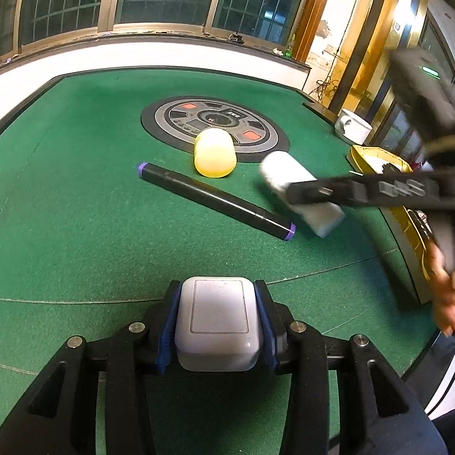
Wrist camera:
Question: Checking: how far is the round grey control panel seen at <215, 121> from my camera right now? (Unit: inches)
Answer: 11.5 in.

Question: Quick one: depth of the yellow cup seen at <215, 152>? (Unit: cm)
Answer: 18.4 cm.

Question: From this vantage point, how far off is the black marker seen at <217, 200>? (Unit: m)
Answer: 0.174 m.

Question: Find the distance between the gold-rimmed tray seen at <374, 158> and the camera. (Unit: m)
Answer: 0.316 m.

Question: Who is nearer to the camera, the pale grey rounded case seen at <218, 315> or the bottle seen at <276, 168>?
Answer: The pale grey rounded case.

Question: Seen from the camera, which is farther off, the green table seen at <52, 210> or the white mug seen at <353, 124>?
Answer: The white mug.

